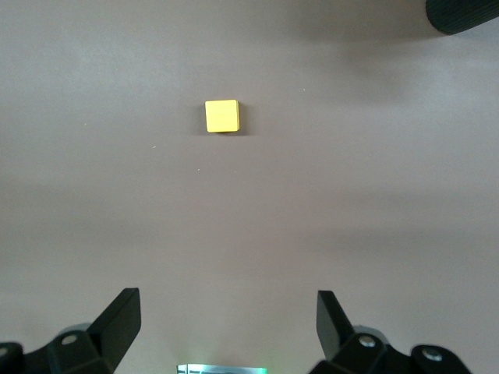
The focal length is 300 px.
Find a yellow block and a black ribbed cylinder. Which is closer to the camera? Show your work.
Yellow block: at (222, 112), depth ≈ 48.0 cm
Black ribbed cylinder: at (451, 15), depth ≈ 42.9 cm
Depths: 42.9 < 48.0
Answer: black ribbed cylinder
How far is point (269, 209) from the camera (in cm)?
56.6
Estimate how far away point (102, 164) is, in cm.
55.9
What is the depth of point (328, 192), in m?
0.554
